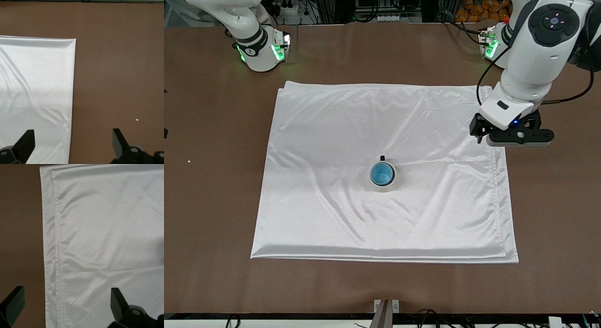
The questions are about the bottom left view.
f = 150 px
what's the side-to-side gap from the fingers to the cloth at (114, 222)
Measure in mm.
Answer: right by 132mm
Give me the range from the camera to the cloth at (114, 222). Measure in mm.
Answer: 487mm
